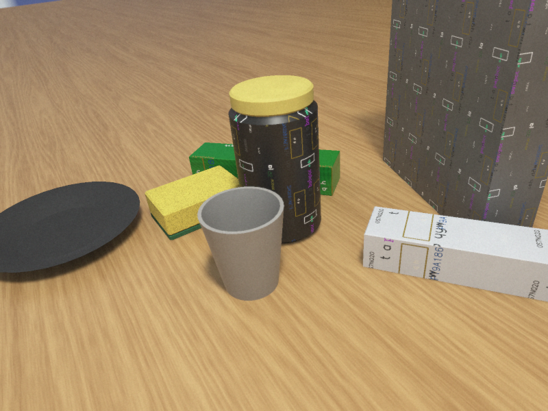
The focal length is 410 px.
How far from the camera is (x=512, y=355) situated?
0.930ft

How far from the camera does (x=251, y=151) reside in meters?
0.36

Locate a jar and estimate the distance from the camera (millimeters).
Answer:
(279, 146), 351 millimeters

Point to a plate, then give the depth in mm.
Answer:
[64,224], 473 mm

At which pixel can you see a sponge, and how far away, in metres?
(186, 200), 0.435 metres

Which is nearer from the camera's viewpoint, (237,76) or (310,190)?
(310,190)

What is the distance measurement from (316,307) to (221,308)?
80mm

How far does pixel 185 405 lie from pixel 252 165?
197 millimetres

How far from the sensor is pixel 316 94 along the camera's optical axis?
80.9 centimetres

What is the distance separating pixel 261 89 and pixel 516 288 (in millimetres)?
265

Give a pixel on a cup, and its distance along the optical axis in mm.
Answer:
[246, 249], 311 mm

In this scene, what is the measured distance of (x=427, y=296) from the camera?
1.105ft

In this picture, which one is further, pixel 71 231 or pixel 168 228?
pixel 71 231

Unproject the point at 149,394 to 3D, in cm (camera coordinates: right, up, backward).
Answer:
(-8.6, -13.0, -28.3)

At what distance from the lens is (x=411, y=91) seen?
1.445 feet

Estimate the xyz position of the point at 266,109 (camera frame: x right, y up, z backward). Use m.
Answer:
(-0.006, 0.079, -0.336)

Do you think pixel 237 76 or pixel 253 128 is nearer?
pixel 253 128

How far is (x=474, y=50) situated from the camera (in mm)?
332

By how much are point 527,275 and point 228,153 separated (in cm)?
34.4

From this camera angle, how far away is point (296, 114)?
1.132 feet

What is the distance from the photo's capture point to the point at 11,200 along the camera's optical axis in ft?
1.78
